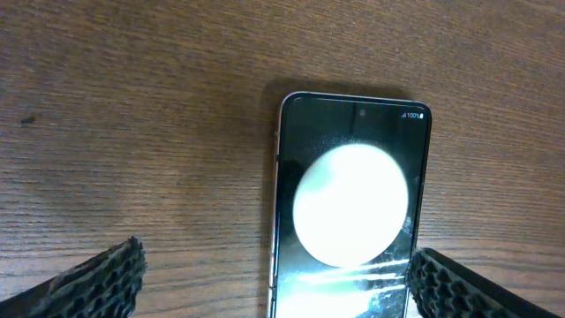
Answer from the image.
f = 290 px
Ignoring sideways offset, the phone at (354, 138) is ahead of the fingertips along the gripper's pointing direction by 4.4cm.
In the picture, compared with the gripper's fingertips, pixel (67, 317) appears lower.
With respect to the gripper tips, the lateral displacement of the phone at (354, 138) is 3.2cm right.
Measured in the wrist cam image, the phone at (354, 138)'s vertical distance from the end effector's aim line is 2.6cm up.
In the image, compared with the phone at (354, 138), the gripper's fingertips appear lower.
